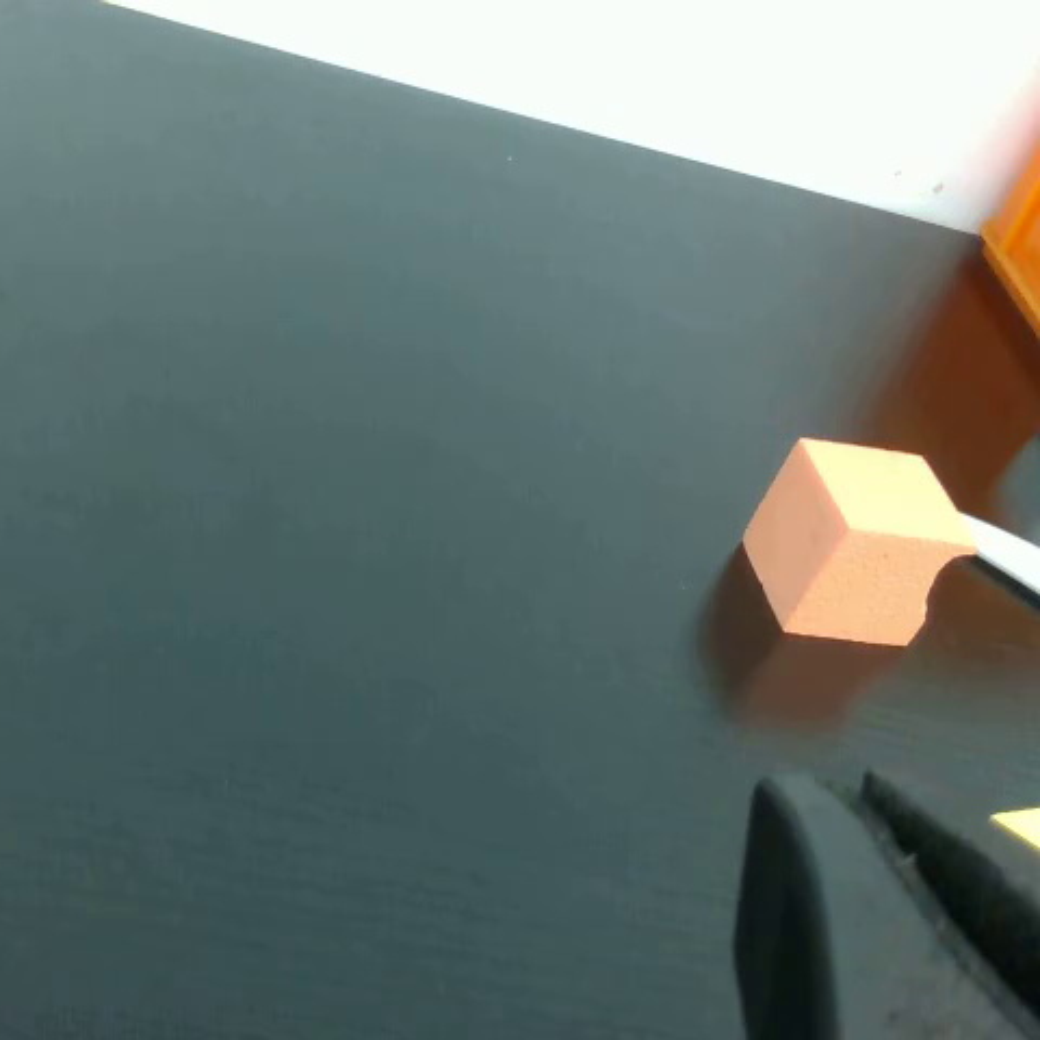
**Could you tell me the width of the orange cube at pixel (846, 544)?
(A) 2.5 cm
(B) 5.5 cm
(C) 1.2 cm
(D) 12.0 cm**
(B) 5.5 cm

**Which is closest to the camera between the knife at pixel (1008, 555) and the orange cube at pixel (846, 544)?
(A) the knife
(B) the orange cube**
(B) the orange cube

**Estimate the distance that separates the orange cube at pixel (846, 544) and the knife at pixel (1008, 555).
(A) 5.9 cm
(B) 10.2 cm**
(B) 10.2 cm

